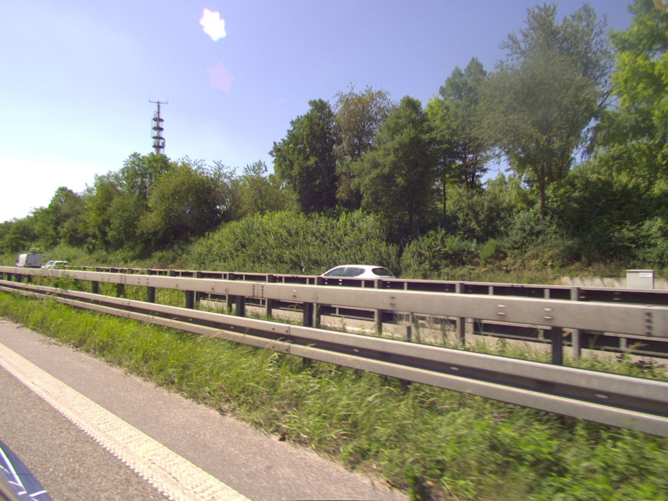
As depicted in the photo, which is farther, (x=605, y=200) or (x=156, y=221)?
(x=156, y=221)

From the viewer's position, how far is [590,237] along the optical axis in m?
24.3

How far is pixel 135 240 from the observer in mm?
65314

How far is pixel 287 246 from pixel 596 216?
23.9m

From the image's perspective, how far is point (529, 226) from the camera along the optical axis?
2675 centimetres

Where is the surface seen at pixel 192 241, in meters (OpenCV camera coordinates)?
(-19.12, -1.17, 56.37)

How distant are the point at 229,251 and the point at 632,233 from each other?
34442 mm

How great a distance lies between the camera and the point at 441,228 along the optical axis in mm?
31588

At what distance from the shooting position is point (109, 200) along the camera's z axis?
7113cm

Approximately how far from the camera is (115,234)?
2565 inches

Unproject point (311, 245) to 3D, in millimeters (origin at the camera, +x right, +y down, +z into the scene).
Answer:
(-2026, -414, 37295)

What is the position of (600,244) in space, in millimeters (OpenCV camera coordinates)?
(15196, -308, 23674)

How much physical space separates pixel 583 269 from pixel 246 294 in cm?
1858

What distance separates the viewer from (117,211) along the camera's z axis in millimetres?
64776

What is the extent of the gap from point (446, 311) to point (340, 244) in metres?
21.4

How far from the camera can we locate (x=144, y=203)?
2604 inches

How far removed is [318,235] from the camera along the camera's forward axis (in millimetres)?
36720

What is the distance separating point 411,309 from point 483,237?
54.3 ft

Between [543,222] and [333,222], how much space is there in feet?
55.8

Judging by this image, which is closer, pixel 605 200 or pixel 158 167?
pixel 605 200

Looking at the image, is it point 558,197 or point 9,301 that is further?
point 558,197

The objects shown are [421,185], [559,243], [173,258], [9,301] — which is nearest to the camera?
[9,301]

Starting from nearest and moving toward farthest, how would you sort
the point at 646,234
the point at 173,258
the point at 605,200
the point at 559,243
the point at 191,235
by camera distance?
the point at 646,234, the point at 559,243, the point at 605,200, the point at 173,258, the point at 191,235
